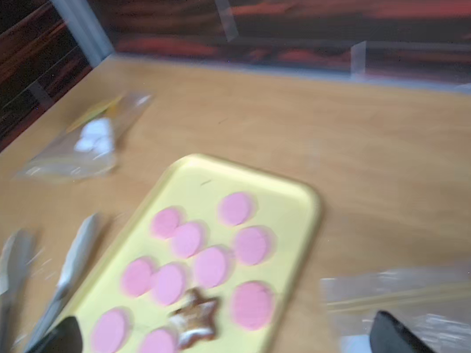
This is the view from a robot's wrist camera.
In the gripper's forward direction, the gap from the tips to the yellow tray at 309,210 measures 21.6 centimeters.
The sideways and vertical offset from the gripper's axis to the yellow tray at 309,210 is 10.0 centimeters to the right and 10.9 centimeters down.
